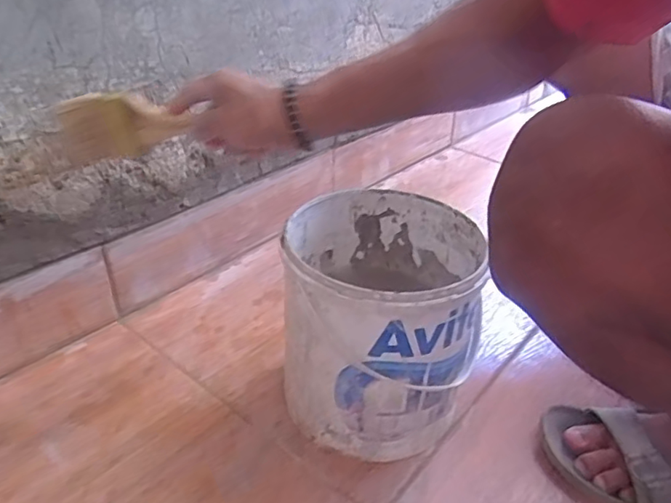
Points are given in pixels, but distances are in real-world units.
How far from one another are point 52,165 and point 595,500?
57.7cm

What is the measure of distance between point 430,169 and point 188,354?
2.018 ft

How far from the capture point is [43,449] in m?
0.496

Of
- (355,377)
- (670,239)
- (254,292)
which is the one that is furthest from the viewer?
(254,292)

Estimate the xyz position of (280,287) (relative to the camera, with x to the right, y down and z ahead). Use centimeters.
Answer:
(-7.0, 4.6, 72.0)

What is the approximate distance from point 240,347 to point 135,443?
0.515 ft

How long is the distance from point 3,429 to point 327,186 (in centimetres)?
53.5

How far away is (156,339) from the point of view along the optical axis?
0.629 meters

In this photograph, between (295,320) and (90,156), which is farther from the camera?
(90,156)

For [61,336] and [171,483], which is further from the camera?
[61,336]

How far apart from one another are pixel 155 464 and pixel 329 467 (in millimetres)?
155

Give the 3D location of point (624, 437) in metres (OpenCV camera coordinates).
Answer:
(0.261, 0.167, 0.503)

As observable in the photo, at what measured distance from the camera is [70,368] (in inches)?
22.84

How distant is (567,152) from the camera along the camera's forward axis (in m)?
0.275

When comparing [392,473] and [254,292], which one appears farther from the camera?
[254,292]

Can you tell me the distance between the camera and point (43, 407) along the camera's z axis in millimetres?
536

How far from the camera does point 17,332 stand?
0.562 metres

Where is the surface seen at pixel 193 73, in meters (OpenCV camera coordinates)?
(-0.155, -0.194, 0.608)

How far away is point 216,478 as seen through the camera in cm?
48.6

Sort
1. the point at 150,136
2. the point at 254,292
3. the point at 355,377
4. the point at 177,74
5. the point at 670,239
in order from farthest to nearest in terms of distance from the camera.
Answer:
1. the point at 254,292
2. the point at 177,74
3. the point at 150,136
4. the point at 355,377
5. the point at 670,239

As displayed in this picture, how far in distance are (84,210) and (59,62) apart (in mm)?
146

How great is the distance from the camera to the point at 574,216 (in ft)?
0.881

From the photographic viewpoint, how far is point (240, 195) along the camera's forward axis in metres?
0.738
